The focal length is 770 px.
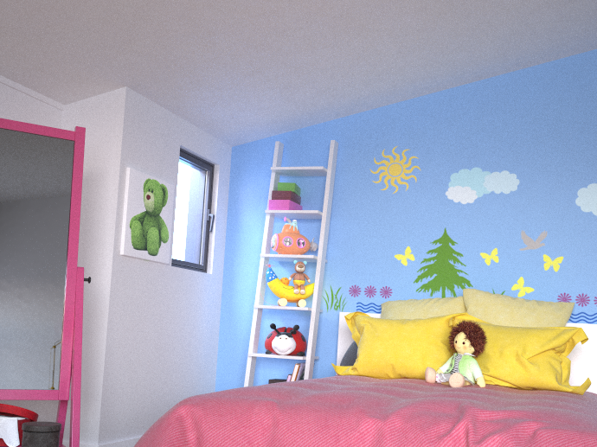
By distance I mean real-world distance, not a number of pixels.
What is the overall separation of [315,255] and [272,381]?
32.2 inches

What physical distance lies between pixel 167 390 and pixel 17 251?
4.85ft

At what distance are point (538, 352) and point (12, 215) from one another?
238 cm

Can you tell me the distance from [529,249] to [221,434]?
2464mm

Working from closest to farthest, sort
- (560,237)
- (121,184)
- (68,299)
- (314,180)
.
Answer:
(68,299)
(121,184)
(560,237)
(314,180)

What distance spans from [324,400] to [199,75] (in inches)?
78.3

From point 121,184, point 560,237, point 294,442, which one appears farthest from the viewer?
point 560,237

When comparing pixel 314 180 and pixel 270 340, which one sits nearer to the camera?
pixel 270 340

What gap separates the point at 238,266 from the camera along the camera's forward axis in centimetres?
490

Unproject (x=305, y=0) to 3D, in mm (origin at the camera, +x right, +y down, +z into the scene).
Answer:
(34, -948, 3347)

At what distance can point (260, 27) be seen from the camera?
3.52m

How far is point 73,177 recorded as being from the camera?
3.27m

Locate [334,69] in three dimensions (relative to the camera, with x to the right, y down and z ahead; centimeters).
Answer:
(19, -81, 409)

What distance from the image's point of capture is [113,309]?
3.81m

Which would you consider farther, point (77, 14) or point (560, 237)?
point (560, 237)

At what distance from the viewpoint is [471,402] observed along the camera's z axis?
8.16ft

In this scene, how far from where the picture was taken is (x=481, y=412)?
2317 mm

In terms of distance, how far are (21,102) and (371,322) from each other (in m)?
2.01

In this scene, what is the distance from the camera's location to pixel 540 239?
427cm

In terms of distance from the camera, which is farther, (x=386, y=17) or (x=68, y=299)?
(x=386, y=17)

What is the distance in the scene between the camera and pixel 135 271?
3.99 metres

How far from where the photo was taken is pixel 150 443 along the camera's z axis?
2465mm

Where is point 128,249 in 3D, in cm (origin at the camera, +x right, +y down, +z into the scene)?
(-85, 13, 390)
